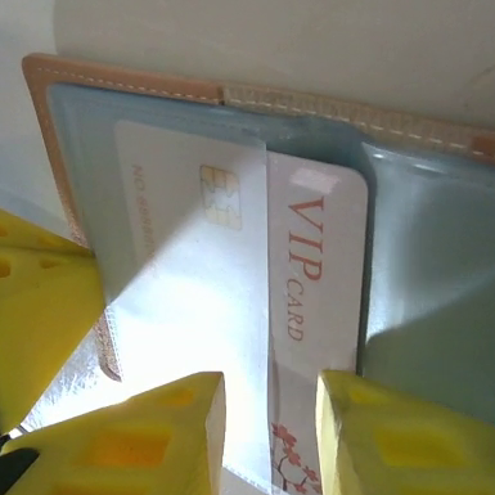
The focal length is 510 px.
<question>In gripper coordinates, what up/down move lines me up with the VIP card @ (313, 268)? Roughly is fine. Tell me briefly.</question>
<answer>The gripper should go 2 cm up.</answer>
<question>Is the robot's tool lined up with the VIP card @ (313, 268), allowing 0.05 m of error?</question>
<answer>Yes</answer>
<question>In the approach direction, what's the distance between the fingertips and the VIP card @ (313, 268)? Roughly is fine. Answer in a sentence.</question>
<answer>Ignoring sideways offset, the VIP card @ (313, 268) is ahead of the fingertips along the tool axis by 1 cm.</answer>
